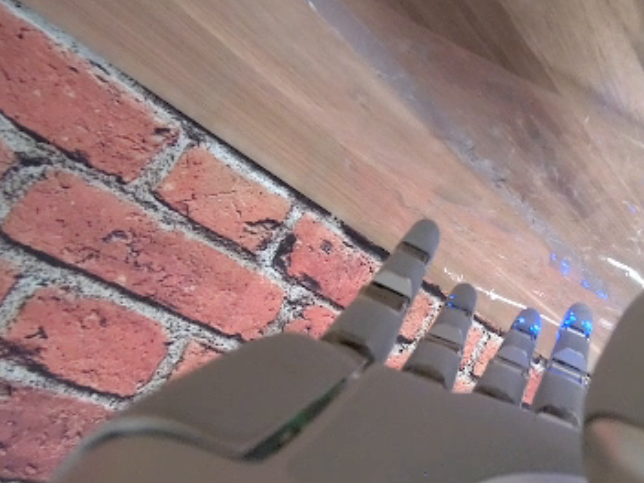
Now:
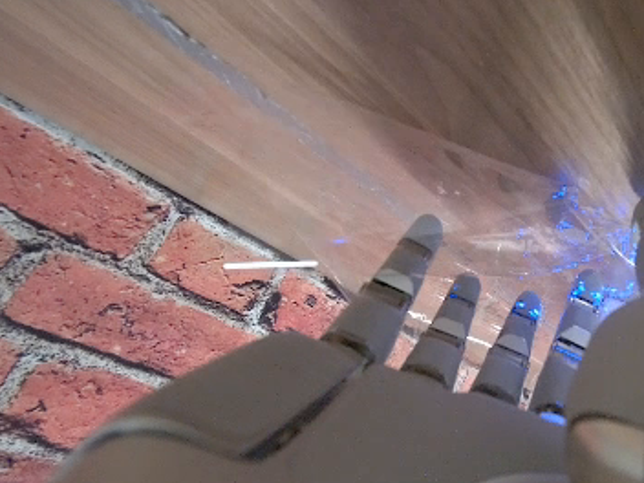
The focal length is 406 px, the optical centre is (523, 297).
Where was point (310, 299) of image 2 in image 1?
[325, 245]
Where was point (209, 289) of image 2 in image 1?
[220, 224]
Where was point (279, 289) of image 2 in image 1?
[293, 231]
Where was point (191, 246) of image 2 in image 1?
[201, 175]
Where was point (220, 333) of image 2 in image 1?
[231, 272]
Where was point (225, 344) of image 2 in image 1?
[236, 286]
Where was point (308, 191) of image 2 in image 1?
[323, 93]
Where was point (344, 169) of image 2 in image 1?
[364, 48]
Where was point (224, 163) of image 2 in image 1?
[231, 61]
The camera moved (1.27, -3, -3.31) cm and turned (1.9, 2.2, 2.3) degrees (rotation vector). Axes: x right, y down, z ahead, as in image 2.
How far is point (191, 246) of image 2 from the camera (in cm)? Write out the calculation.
Match in image 1: (201, 175)
Lens distortion: small, but non-square pixels can throw off triangulation
Depth by eye: about 37.5 cm
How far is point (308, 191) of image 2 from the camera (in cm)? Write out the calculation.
Match in image 1: (323, 93)
Lens distortion: small, but non-square pixels can throw off triangulation
Depth by eye: about 25.5 cm
